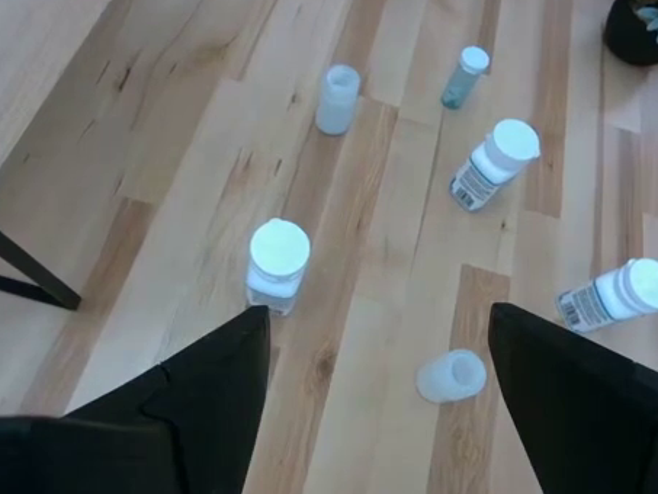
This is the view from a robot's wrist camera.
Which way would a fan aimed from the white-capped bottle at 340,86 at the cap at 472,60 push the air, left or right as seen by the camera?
right

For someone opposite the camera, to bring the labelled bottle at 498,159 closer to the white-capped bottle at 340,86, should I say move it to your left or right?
right

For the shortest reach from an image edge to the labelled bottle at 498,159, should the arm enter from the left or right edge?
right

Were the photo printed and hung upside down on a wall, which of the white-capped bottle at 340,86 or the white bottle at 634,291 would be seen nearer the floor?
the white-capped bottle

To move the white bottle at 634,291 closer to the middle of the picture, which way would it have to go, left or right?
left

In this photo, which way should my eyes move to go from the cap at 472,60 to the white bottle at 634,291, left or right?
right

